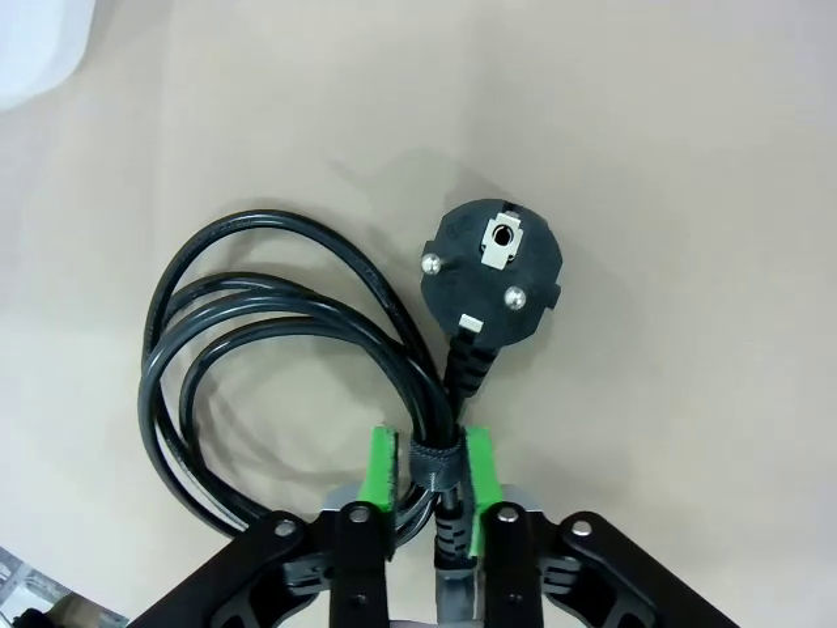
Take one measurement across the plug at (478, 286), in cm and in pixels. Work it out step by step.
Actual size: about 3.3 cm
Edges: (432, 241), (528, 335)
Size in pixels = sqrt((528 - 432)^2 + (335 - 241)^2) = 134 px
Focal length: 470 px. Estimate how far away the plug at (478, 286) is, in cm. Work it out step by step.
Depth = focal length * actual size / size in pixels = 470 * 3.3 / 134 = 11.6 cm
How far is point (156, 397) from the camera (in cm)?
14.7
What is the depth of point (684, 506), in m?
0.160
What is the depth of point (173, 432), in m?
0.170
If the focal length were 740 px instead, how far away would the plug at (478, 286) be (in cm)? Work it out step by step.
Depth = focal length * actual size / size in pixels = 740 * 3.3 / 134 = 18.2 cm
